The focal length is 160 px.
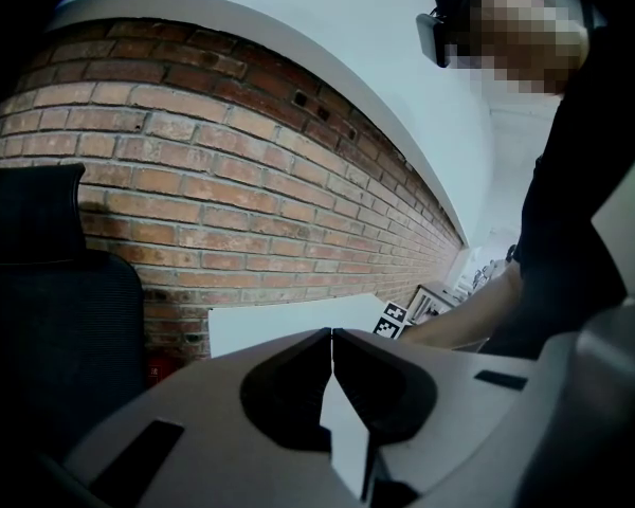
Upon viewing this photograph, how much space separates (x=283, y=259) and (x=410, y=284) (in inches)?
48.04

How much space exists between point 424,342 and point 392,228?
1.930ft

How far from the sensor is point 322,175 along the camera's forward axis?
0.449m

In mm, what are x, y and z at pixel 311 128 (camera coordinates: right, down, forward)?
(-20, -343, 369)

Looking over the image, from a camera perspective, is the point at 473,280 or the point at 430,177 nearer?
the point at 430,177

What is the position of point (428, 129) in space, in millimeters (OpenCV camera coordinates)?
(383, -440, 400)

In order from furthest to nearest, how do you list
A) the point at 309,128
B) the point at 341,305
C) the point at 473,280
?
the point at 473,280 → the point at 341,305 → the point at 309,128

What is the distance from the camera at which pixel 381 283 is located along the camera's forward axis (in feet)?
3.072

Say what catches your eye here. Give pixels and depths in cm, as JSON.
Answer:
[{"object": "brick wall", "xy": [251, 193], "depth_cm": 37.3}]

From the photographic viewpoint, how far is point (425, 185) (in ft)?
2.550

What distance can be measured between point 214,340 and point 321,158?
0.572m

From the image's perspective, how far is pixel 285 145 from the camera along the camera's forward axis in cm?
36.0

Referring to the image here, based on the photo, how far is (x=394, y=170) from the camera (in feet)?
1.959

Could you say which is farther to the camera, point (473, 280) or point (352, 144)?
point (473, 280)

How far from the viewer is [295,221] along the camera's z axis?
0.471 meters

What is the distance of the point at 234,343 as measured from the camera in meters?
0.355

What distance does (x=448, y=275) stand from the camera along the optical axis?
2.369 metres

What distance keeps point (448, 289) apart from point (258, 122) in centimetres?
226.6
